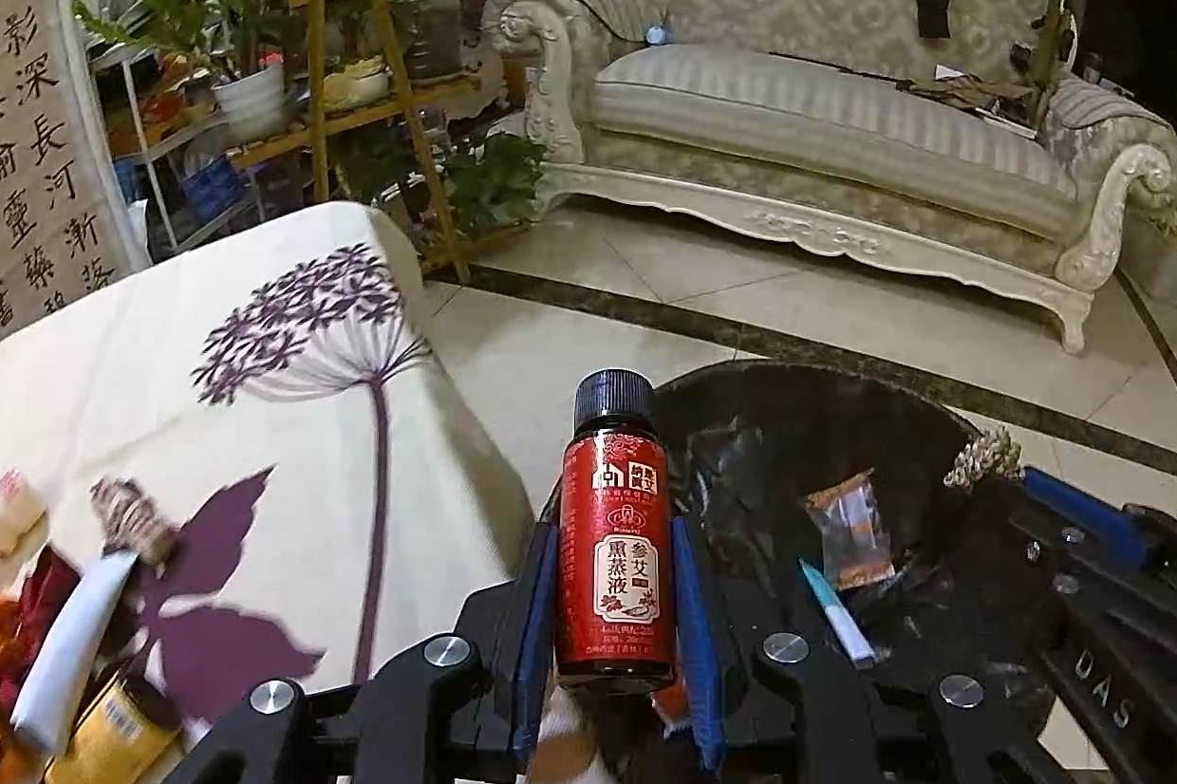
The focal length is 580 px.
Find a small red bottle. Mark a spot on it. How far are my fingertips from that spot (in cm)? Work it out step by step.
Where the fingertips would meet: at (613, 547), depth ≈ 13.1 cm
Small red bottle: at (614, 625), depth ≈ 10.0 cm
Forward = object depth - fingertip depth = 10.0 - 13.1 = -3.1 cm
Right of the fingertips ≈ 0.0 cm
Down from the fingertips ≈ 0.7 cm
Total distance = √(forward² + right² + down²) = √((-3.1)² + 0.0² + 0.7²) = 3.2 cm
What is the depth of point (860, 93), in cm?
118.7
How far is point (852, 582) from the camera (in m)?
0.34
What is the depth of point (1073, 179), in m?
1.04
